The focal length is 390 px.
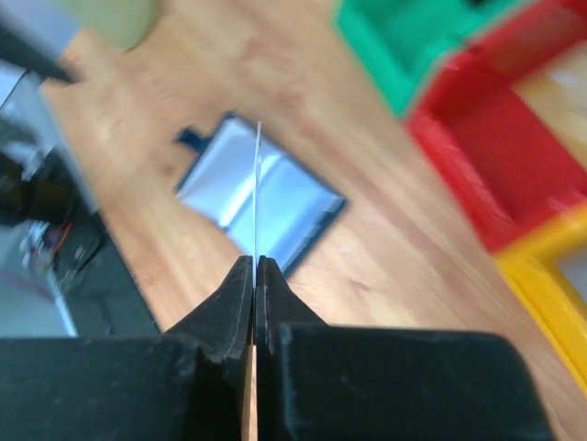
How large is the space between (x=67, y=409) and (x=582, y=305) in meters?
0.30

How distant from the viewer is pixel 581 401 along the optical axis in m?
0.27

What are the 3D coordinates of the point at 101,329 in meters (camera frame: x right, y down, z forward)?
(-0.236, 0.134, 0.461)

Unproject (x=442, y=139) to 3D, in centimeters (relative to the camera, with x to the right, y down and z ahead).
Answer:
(10.4, -5.7, 28.8)

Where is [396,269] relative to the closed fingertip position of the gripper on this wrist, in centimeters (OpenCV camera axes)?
(10.4, 2.3, 18.4)

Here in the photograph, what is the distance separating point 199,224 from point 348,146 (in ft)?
0.59

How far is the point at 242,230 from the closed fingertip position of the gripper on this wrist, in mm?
244

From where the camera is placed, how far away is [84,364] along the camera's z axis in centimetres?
3.1

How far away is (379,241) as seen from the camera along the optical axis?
341 mm

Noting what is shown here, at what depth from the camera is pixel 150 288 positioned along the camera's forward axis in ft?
1.46

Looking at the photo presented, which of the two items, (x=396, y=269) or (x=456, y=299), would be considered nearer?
(x=456, y=299)

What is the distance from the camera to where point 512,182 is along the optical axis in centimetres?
30.1

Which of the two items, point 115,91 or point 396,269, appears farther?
point 115,91

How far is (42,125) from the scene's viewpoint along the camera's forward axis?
598mm

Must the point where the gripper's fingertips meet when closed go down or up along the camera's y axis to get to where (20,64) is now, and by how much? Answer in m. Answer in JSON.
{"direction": "up", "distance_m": 0.102}

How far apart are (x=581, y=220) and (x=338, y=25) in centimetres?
24.7

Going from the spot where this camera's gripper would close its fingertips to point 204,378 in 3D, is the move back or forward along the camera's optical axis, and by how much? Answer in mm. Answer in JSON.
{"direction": "back", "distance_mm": 107}

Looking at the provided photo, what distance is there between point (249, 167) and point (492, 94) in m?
0.21

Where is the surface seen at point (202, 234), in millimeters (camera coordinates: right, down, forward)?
(-101, 15, 424)

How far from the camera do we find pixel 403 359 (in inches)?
1.32

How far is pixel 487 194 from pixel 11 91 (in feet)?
2.56

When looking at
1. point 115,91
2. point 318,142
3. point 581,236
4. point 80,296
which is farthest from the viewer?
point 115,91

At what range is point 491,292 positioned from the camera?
0.30 m

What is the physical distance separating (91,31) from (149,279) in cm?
41.6

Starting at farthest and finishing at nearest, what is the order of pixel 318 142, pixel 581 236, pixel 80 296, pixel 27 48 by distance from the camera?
1. pixel 80 296
2. pixel 318 142
3. pixel 581 236
4. pixel 27 48

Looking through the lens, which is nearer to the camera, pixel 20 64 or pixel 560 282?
pixel 20 64

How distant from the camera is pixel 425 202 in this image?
1.084 ft
